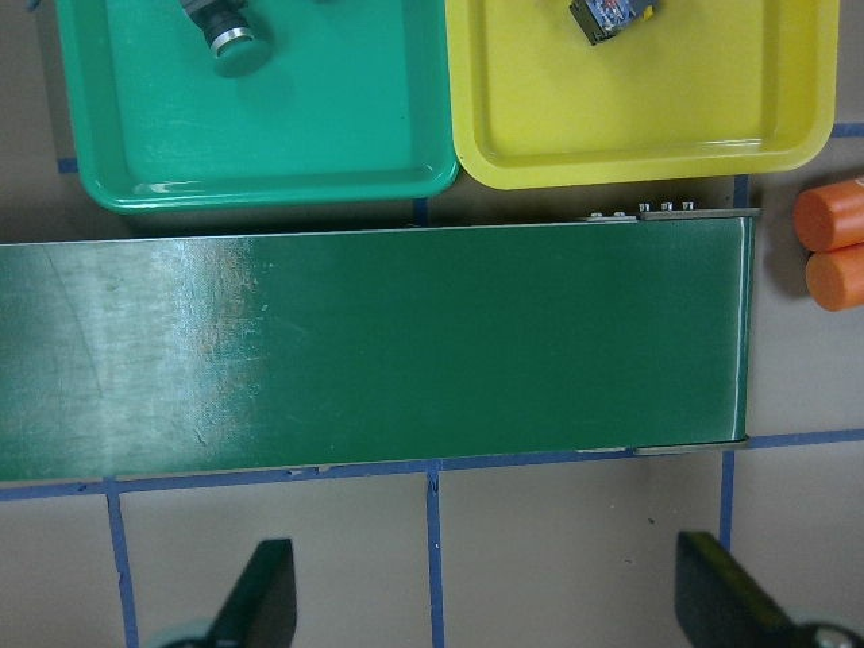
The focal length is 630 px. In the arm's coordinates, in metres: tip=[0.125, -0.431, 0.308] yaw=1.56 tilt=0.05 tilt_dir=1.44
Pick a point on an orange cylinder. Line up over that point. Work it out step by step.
Orange cylinder: at (829, 212)
Spot straight below the gripper: (434, 370)
Offset right in the picture ≈ 0.280 m
Offset up in the picture ≈ 0.096 m
Picture right, in the arm's axes = (cos(yaw), sin(yaw)) = (cos(1.56), sin(1.56)) = (0.011, 1.000)
Picture up, in the arm's axes = (-sin(yaw), cos(yaw)) = (-1.000, 0.011)
Move = offset right × picture right + offset up × picture up = 0.280 × (0.011, 1.000) + 0.096 × (-1.000, 0.011) = (-0.093, 0.281) m
Goal = tip + move = (0.125, -0.431) + (-0.093, 0.281) = (0.032, -0.150) m
Distance to move = √((-0.093)² + 0.281²) = 0.296 m
Lined up before the move (within 0.02 m)? 0.296 ≥ 0.02, so no
